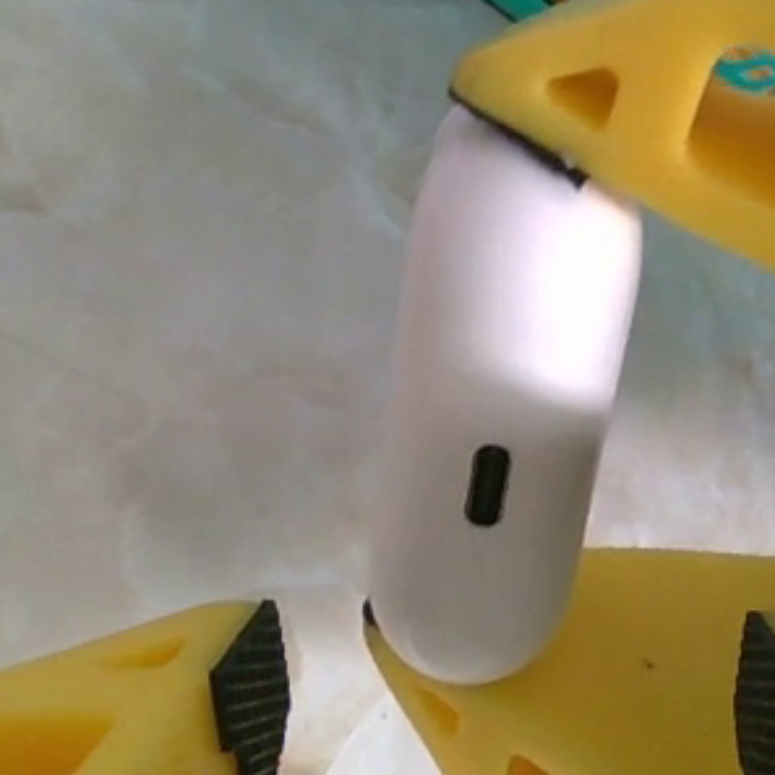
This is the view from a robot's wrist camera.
To get the white earbud to the horizontal middle of the wrist-camera image, which way does it need to be moved sideways?
Left

Robot gripper fingers open to 2 in: is the white earbud too wide to fit between them? Yes or no?
No

